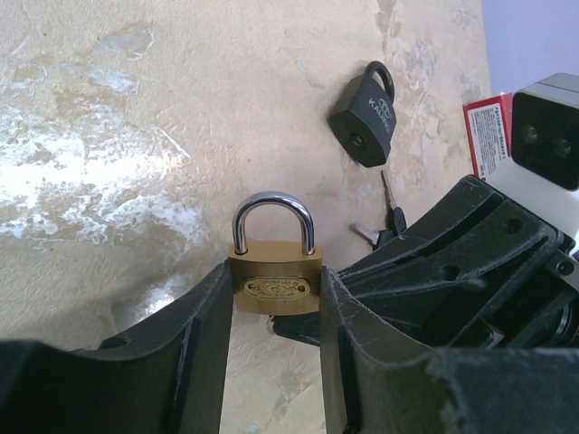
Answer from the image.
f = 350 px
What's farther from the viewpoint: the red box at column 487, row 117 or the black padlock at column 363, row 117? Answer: red box
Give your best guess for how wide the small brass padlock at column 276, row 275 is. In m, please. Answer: 0.037
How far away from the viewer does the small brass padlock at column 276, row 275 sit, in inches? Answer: 5.5
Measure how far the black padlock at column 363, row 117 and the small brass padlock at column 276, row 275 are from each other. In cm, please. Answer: 15.5
